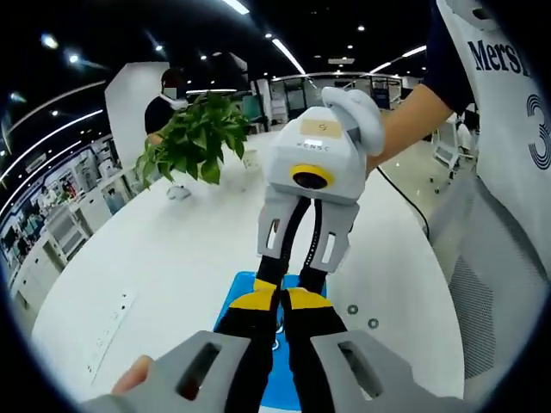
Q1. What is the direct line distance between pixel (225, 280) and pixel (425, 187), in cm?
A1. 267.9 cm or so.

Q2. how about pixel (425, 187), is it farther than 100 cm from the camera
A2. yes

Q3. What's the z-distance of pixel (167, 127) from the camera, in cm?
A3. 46.6 cm, roughly.

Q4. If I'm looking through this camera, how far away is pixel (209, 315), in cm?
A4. Roughly 23.4 cm.

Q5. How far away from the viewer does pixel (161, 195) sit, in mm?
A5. Around 700 mm.

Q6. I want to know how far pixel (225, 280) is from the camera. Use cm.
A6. That's 29.5 cm.

